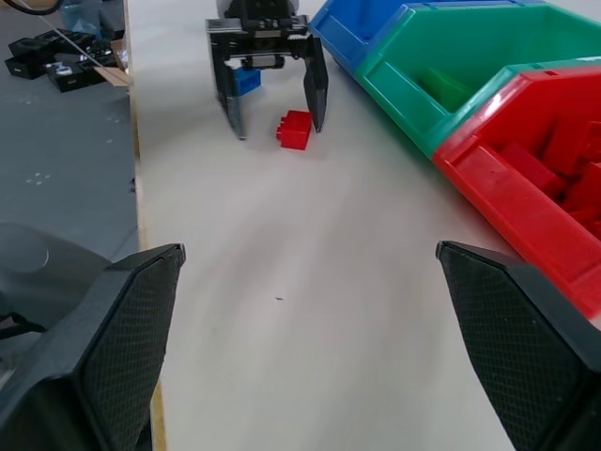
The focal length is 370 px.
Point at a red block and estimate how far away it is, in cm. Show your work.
Pixel: (293, 132)
Opposite edges: (278, 126), (309, 132)
Apparent size = √((309 - 278)² + (132 - 126)²) = 32 px
Physical size ≈ 2.4 cm
Depth = focal length · physical size / apparent size = 370 · 2.4 / 32 = 27.8 cm
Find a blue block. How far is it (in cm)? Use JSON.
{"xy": [247, 79], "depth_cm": 32.7}
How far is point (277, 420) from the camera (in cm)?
14.7
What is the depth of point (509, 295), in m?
0.072
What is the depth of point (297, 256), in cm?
20.8
